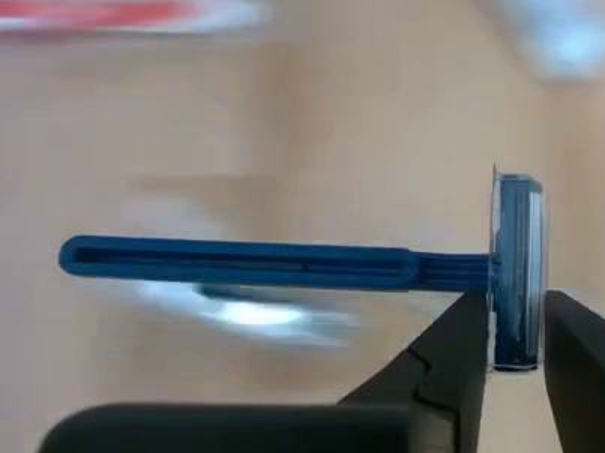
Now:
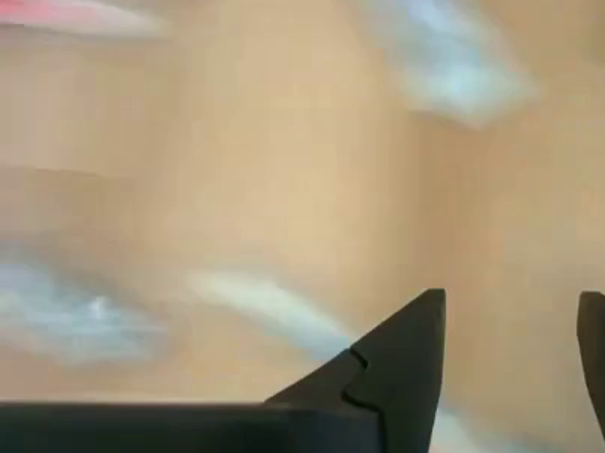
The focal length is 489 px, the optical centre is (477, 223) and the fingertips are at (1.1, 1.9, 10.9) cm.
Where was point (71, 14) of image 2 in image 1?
[182, 12]
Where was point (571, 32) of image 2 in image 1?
out of view
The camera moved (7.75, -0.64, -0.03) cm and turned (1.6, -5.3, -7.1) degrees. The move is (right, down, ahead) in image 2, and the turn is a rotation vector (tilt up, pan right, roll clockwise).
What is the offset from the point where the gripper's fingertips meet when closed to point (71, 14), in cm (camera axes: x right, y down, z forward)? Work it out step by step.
Match in image 1: (182, 12)
Lens distortion: small
With the camera's turn undone = (182, 12) rotated by (-1.6, 5.3, 7.1) degrees = (269, 7)
Disparity in x = 269 - 71 = 198 px
Pixels from centre = 269 - 477 = -208 px
Depth = (focal length * move right - pixels from centre * move ahead) / disparity = (489 * 7.75 - (-208) * (-0.03)) / 198 = (3789.75 - 6.24) / 198 = 3783.51 / 198 = 19.1 cm
Right of the camera: about -16.0 cm
Down from the camera: about -8.3 cm
From the fingertips = (right, down, depth) - fingertips = (-16.0, -8.3, 19.1) - (1.1, 1.9, 10.9) = (-17.1, -10.2, 8.2) cm
Between the fingers? no
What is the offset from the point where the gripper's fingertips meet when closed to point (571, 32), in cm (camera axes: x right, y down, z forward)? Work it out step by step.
Match in image 1: out of view, so can't triangulate
Depth: about 22.7 cm
Right of the camera = (x - centre x) * depth / focal length = (571 - 477) * 22.7 / 489 = 4.4 cm
Down from the camera = (y - centre y) * depth / focal length = (32 - 223) * 22.7 / 489 = -8.9 cm
From the fingertips = (right, down, depth) - fingertips = (4.4, -8.9, 22.7) - (1.1, 1.9, 10.9) = (3.3, -10.8, 11.8) cm
Between the fingers? no
